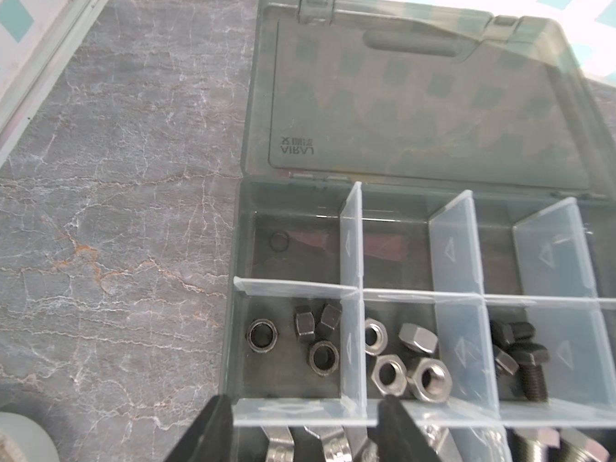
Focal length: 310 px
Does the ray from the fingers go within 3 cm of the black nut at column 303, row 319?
No.
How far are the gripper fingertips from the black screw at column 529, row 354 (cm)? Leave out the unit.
19.3
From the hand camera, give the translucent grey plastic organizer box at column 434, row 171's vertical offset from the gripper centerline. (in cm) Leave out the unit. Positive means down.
-1.8
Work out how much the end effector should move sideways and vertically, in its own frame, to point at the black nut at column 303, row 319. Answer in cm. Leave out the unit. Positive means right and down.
(0.3, 4.7)
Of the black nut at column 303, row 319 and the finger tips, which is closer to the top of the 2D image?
The black nut at column 303, row 319.
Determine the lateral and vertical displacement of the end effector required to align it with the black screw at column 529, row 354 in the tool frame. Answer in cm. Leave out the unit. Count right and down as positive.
(15.6, 7.0)
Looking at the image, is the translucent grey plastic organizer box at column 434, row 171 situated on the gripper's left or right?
right
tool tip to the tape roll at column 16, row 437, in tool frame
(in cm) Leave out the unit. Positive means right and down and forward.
(-16.0, 8.4, 4.8)
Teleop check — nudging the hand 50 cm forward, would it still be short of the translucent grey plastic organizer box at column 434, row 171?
No.
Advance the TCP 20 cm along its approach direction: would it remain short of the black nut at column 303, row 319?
No.
